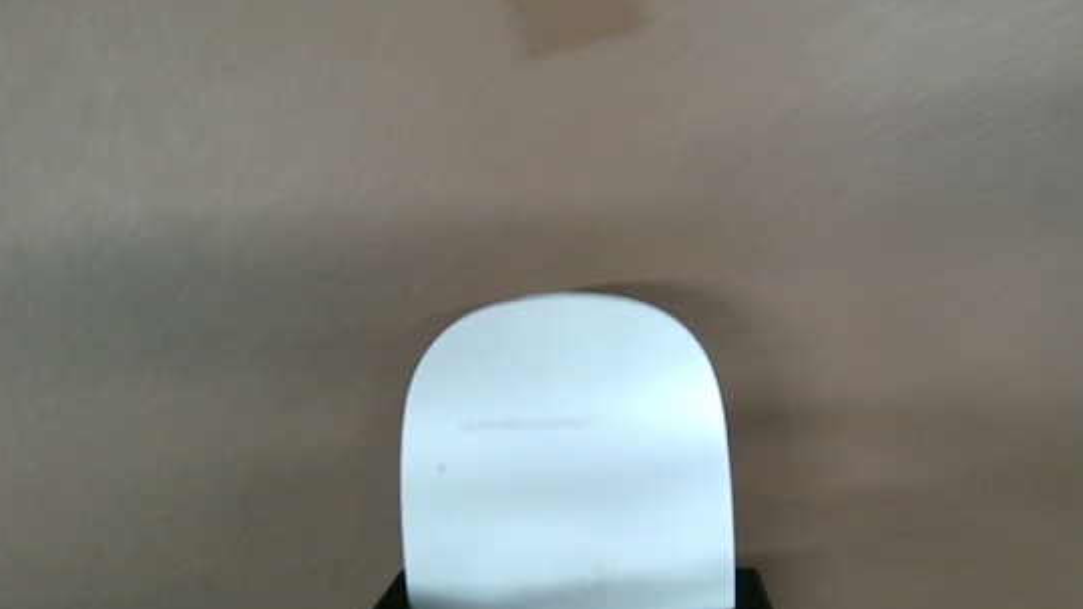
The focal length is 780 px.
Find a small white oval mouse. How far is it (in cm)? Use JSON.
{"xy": [567, 511], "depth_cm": 14.4}
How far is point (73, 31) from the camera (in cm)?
14.4
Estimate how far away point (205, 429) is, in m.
0.16
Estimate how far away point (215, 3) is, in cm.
14.3
